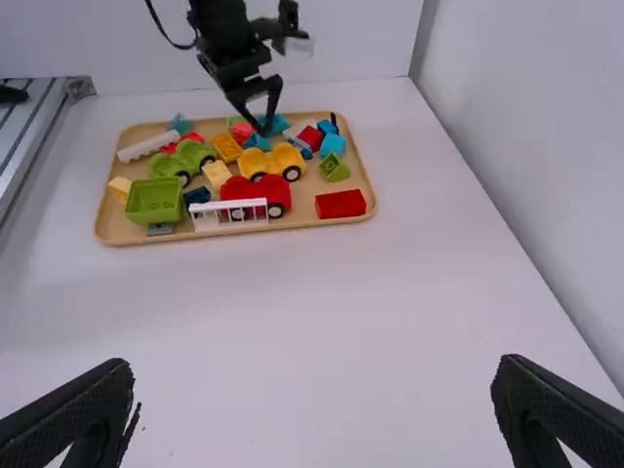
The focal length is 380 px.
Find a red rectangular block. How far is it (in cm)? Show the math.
Position in the image: (347, 204)
Endpoints: (316, 207), (365, 201)
Span in pixels = √((365 - 316)² + (207 - 201)²) = 49 px
True span ≈ 6.7 cm
Depth = focal length × true span / span in pixels = 380 × 6.7 / 49 = 52.0 cm
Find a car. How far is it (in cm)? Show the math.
Position in the image: (285, 161)
Endpoints: (237, 162), (304, 162)
Span in pixels = 304 - 237 = 67 px
True span ≈ 9.9 cm
Depth = focal length × true span / span in pixels = 380 × 9.9 / 67 = 56.1 cm
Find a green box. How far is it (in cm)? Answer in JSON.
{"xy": [154, 200], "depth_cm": 50.4}
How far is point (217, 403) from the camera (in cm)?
36.7
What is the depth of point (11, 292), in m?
0.439
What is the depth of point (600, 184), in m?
0.415
